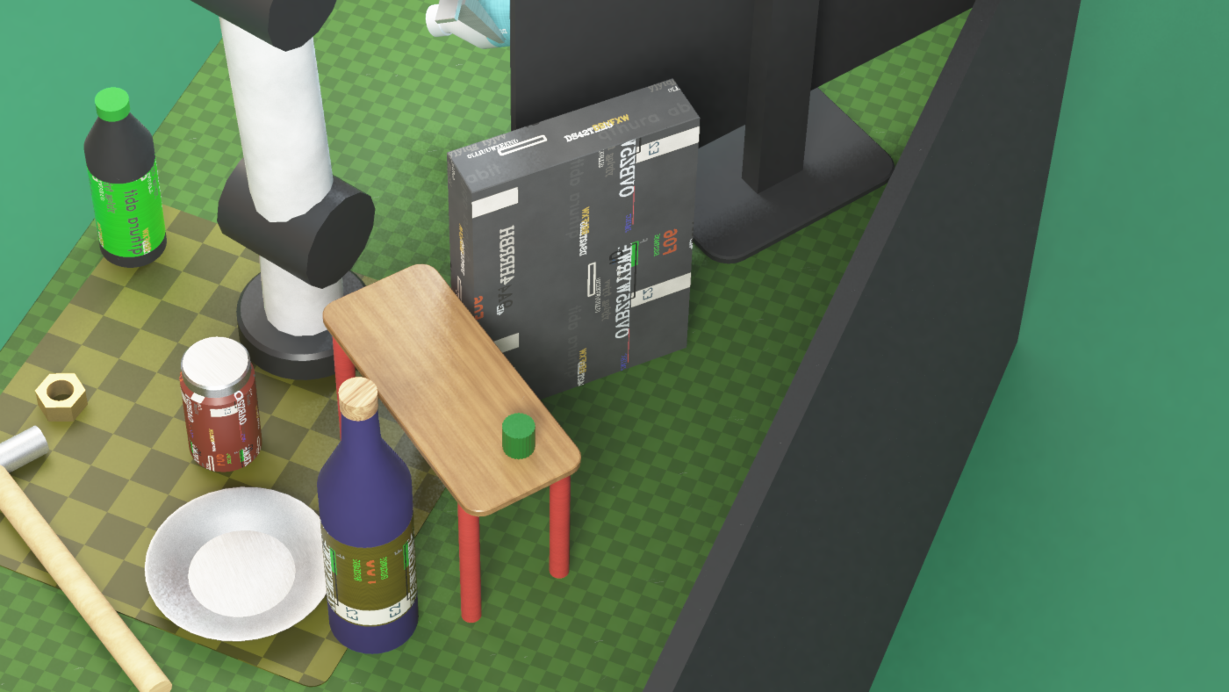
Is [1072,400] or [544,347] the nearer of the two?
[544,347]

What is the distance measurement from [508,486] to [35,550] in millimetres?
437

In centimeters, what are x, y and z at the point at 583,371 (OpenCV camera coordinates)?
(-2.8, 2.3, 274.9)

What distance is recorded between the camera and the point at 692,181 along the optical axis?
2623 millimetres

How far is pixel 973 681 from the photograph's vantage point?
3.295 meters

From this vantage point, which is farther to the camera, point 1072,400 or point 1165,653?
point 1072,400

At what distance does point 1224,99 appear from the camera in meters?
3.874

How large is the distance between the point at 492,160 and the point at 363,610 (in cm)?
38.7

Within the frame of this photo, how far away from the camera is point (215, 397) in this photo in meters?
2.610

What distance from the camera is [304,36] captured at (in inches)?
96.22

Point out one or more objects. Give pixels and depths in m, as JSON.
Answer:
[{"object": "jar", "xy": [220, 404], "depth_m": 2.615}, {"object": "plate", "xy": [237, 564], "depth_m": 2.623}]

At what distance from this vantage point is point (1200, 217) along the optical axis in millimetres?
3742

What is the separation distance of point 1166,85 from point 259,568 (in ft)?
5.577

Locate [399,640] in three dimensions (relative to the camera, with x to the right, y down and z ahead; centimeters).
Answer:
(-18.0, 24.8, 257.1)

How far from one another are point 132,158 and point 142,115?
109.2 cm

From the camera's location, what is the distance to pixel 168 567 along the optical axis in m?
2.610

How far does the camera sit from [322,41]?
3.046 meters

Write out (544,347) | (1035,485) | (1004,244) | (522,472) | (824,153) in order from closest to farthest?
(522,472) → (544,347) → (824,153) → (1004,244) → (1035,485)
